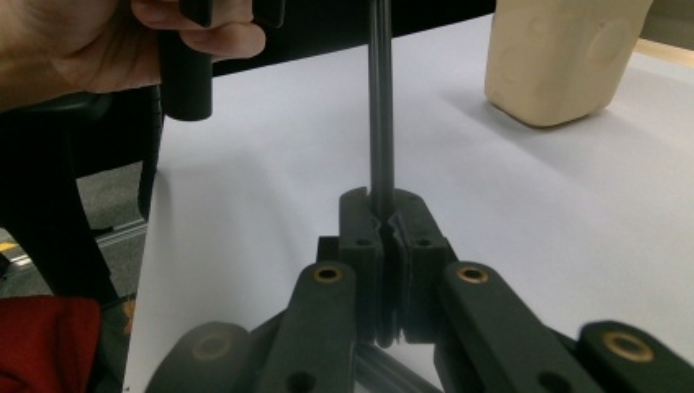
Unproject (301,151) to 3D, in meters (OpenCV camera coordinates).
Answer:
(-0.038, -0.038, 0.307)

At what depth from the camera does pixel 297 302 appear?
63mm

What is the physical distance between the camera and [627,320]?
162 millimetres

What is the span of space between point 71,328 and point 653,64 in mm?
573

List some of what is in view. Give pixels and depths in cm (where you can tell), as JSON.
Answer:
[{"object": "beige square cup", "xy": [563, 56], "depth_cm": 24.6}, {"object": "long rod handle", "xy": [380, 99]}]

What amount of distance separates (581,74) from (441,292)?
0.26m

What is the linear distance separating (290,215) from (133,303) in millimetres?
197

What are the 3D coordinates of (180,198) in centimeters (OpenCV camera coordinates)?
(-12.8, 0.2, 27.5)

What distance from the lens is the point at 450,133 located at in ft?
0.99

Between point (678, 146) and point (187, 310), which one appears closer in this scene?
point (187, 310)

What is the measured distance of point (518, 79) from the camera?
0.28 meters

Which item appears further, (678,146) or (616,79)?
(616,79)

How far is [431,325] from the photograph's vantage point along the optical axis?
0.257 feet

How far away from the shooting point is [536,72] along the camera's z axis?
0.26 meters

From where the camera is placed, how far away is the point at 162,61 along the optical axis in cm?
19.4

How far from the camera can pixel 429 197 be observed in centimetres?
24.2

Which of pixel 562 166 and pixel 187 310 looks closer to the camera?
pixel 187 310

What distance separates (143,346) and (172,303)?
0.083 ft
